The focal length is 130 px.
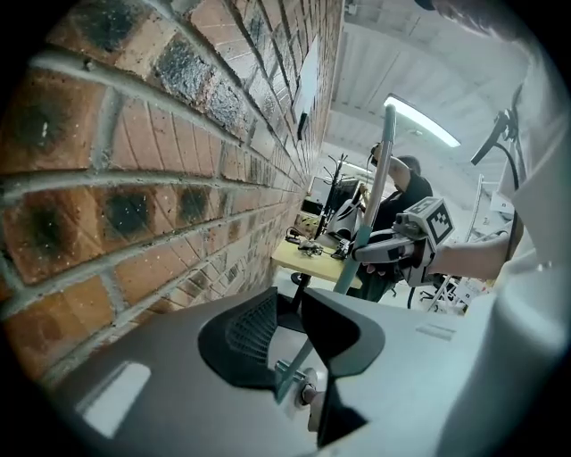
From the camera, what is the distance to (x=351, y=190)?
2.26 m

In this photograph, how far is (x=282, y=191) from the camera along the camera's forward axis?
0.56 m

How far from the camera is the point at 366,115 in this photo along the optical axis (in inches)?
72.00

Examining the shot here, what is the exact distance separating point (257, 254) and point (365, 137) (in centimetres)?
375.5

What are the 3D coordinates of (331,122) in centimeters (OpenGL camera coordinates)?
(102.3, 236.0, -260.6)

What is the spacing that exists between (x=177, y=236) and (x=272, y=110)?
0.892ft

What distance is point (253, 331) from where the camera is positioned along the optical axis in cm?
7.4

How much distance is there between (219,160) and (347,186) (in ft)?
8.90

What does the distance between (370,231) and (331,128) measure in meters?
3.70

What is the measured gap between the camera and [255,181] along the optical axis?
0.27 metres

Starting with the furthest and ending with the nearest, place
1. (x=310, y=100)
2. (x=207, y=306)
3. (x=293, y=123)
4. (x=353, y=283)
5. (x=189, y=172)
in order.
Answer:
(x=353, y=283)
(x=310, y=100)
(x=293, y=123)
(x=189, y=172)
(x=207, y=306)

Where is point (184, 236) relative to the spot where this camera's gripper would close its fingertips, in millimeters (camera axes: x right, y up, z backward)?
(-125, 39, -21)

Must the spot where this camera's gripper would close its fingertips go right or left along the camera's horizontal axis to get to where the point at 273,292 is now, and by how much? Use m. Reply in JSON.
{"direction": "left", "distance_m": 0.019}

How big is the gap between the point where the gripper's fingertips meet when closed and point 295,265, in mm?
711

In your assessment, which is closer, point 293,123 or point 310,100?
point 293,123

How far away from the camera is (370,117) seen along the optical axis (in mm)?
1822

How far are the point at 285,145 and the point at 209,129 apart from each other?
316 millimetres

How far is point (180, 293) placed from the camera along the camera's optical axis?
13.9 cm

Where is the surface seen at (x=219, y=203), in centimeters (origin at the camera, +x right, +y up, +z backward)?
(-9.7, 2.9, -18.1)

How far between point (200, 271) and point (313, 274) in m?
0.70

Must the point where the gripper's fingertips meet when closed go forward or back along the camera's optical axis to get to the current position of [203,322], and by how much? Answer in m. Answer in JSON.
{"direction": "back", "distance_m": 0.057}

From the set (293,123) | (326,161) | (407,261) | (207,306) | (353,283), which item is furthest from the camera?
(326,161)

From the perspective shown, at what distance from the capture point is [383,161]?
195 millimetres

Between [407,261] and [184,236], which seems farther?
[407,261]

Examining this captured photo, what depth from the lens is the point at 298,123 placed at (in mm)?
414

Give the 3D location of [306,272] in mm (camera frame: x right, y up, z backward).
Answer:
(116, -294, -783)

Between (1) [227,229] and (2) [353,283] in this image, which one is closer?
(1) [227,229]
